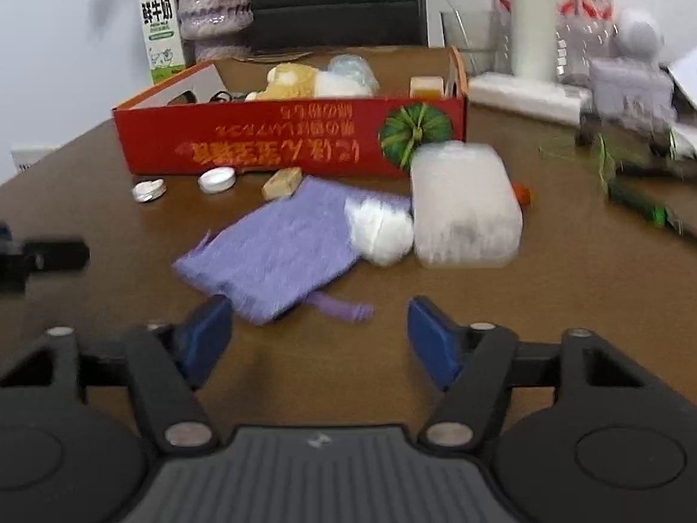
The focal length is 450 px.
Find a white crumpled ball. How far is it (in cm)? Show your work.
Position in the image: (380, 228)
Edges: (376, 197), (382, 266)
Apparent size = √((382 − 376)² + (266 − 197)²) = 69 px
True size ≈ 4.3 cm
Distance = focal length × true size / apparent size = 450 × 4.3 / 69 = 28.0 cm
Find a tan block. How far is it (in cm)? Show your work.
Position in the image: (283, 183)
Edges: (261, 188), (303, 179)
Apparent size = √((303 − 261)² + (188 − 179)²) = 43 px
True size ≈ 3.6 cm
Distance = focal length × true size / apparent size = 450 × 3.6 / 43 = 37.7 cm
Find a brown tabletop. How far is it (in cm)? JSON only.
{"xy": [589, 306], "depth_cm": 20.8}
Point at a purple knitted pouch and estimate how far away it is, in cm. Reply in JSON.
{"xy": [282, 246], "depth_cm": 28.9}
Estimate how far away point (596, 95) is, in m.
0.446
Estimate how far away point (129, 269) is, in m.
0.287
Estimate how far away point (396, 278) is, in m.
0.253
